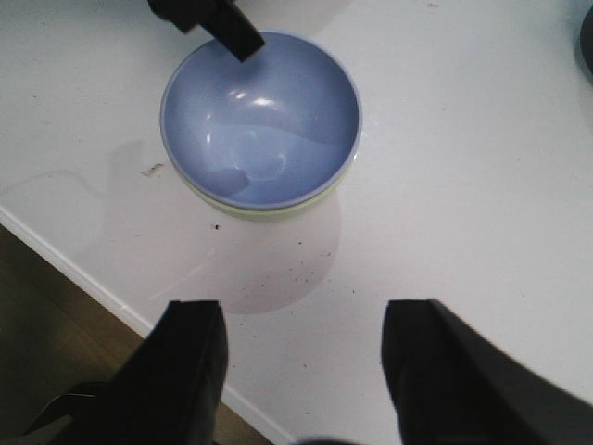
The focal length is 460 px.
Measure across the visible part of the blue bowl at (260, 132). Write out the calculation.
Actual size ≈ 13.4 cm
Opposite edges: (163, 139), (360, 106)
Size in the image = √((360 - 163)² + (139 - 106)²) = 200 px
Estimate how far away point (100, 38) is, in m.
0.432
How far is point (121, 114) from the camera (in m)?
0.395
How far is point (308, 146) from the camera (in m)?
0.357
